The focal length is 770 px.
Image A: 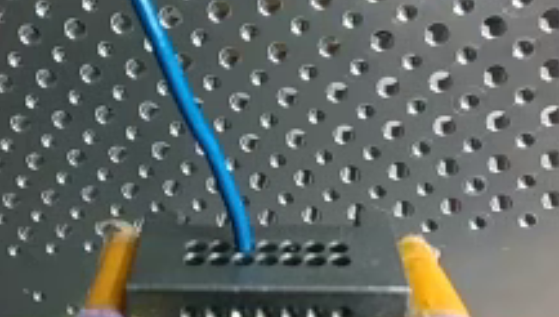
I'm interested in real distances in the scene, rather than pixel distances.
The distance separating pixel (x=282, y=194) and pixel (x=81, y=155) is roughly 0.093 m.
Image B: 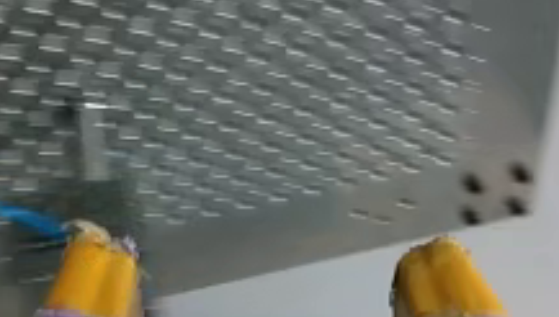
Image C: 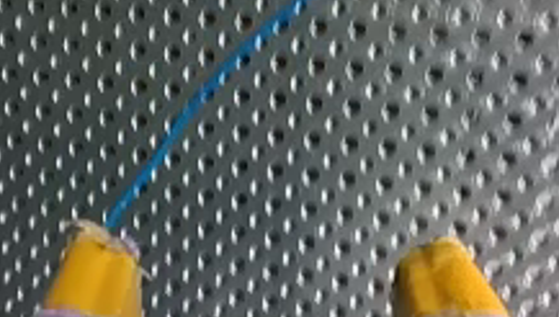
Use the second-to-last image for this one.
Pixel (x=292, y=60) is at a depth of 0.382 m.
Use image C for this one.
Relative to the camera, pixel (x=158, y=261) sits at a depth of 0.462 m.
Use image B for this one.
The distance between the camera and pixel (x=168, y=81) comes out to 0.374 m.
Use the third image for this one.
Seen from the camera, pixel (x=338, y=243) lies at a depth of 0.433 m.
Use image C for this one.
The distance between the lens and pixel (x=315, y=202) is 0.427 m.
